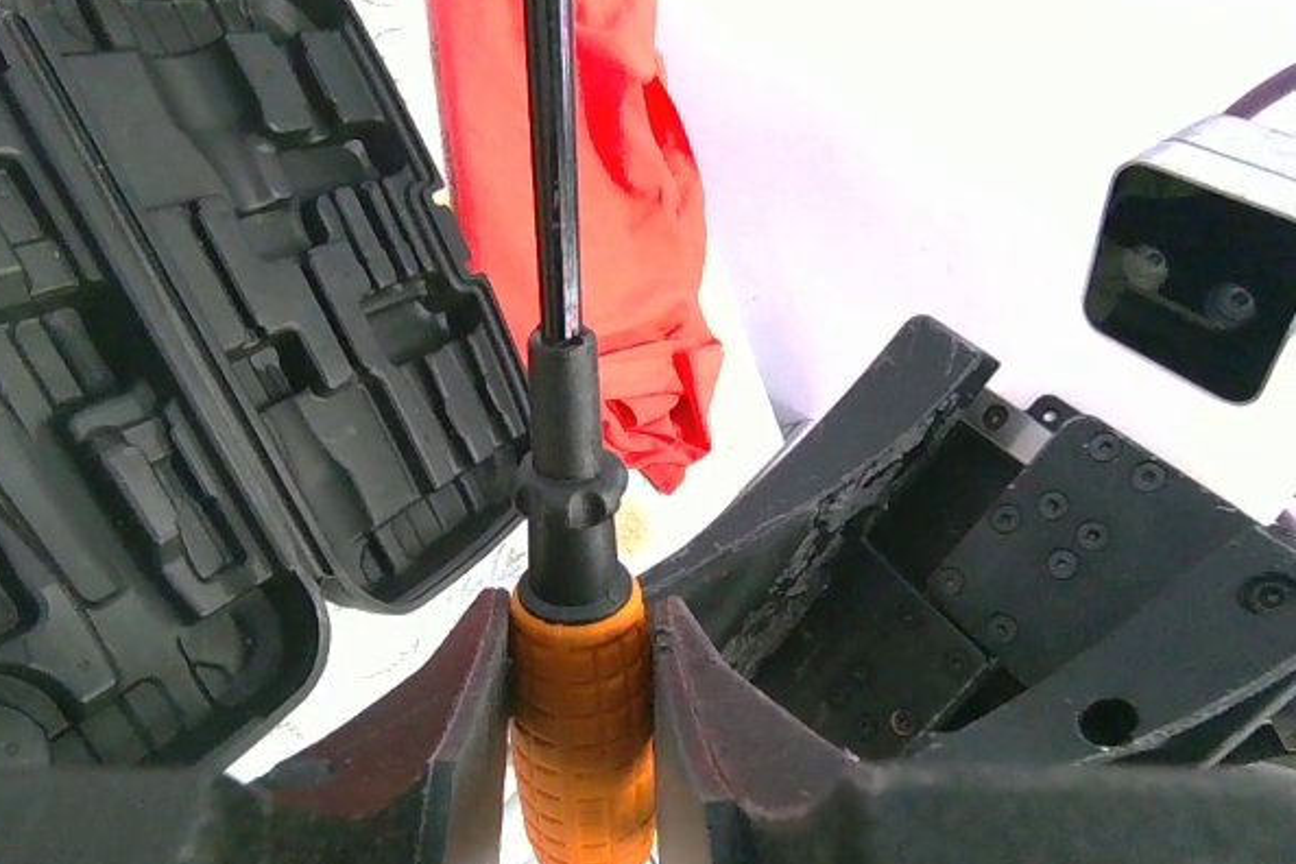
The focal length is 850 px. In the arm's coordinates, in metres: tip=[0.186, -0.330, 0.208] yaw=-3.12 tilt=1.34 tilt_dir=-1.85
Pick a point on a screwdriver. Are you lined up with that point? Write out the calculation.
Screwdriver: pixel (581, 642)
Going straight down, the gripper lands at: (122, 683)
Gap right in the picture ≈ -0.017 m (measured parallel to the ground, though from here the point appears right of the landing spot)
Gap up in the picture ≈ -0.010 m (measured parallel to the ground, though from here the point appears above the landing spot)
Picture right, in the arm's axes = (cos(yaw), sin(yaw)) = (cos(-3.12), sin(-3.12)) = (-1.000, -0.022)
Picture up, in the arm's axes = (-sin(yaw), cos(yaw)) = (0.022, -1.000)
Move = gap right × picture right + gap up × picture up = -0.017 × (-1.000, -0.022) + (-0.010) × (0.022, -1.000) = (0.017, 0.010) m
Goal = tip + move = (0.186, -0.330) + (0.017, 0.010) = (0.203, -0.320) m
Distance to move = √(0.017² + 0.010²) = 0.01972 m
Lined up (within 0.02 m)? 0.01972 < 0.02, so yes
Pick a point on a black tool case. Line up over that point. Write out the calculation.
Black tool case: pixel (212, 385)
Going straight down, the gripper lands at: (122, 683)
Gap right in the picture ≈ 0.007 m
Gap up in the picture ≈ 0.098 m
Picture right, in the arm's axes = (cos(yaw), sin(yaw)) = (cos(-3.12), sin(-3.12)) = (-1.000, -0.022)
Picture up, in the arm's axes = (-sin(yaw), cos(yaw)) = (0.022, -1.000)
Move = gap right × picture right + gap up × picture up = 0.007 × (-1.000, -0.022) + 0.098 × (0.022, -1.000) = (-0.005, -0.098) m
Goal = tip + move = (0.186, -0.330) + (-0.005, -0.098) = (0.181, -0.428) m
Distance to move = √((-0.005)² + (-0.098)²) = 0.098 m
Lined up before the move (within 0.02 m)? 0.098 ≥ 0.02, so no
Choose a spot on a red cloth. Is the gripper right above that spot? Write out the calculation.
Red cloth: pixel (638, 177)
Going straight down, the gripper lands at: (122, 683)
Gap right in the picture ≈ 0.242 m
Gap up in the picture ≈ 0.328 m
Picture right, in the arm's axes = (cos(yaw), sin(yaw)) = (cos(-3.12), sin(-3.12)) = (-1.000, -0.022)
Picture up, in the arm's axes = (-sin(yaw), cos(yaw)) = (0.022, -1.000)
Move = gap right × picture right + gap up × picture up = 0.242 × (-1.000, -0.022) + 0.328 × (0.022, -1.000) = (-0.235, -0.333) m
Goal = tip + move = (0.186, -0.330) + (-0.235, -0.333) = (-0.049, -0.663) m
Distance to move = √((-0.235)² + (-0.333)²) = 0.408 m
Lined up (within 0.02 m)? 0.408 ≥ 0.02, so no
